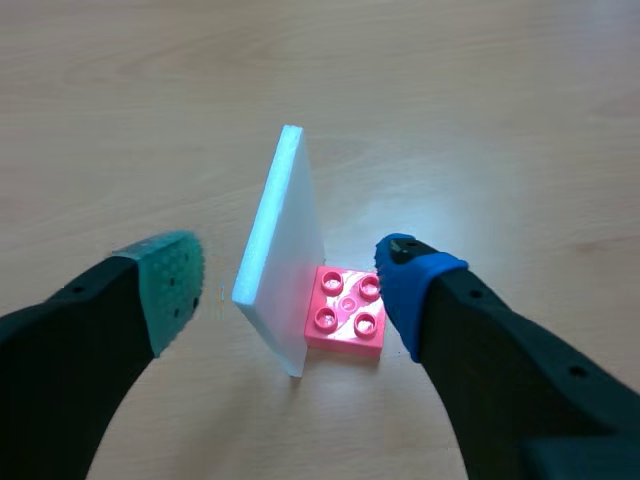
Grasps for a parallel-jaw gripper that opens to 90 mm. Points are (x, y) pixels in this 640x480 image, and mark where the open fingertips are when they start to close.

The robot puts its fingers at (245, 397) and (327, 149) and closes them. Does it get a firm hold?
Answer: Yes

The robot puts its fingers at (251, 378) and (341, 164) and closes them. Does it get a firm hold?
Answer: Yes

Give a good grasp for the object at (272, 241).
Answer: [[240, 247], [332, 259]]

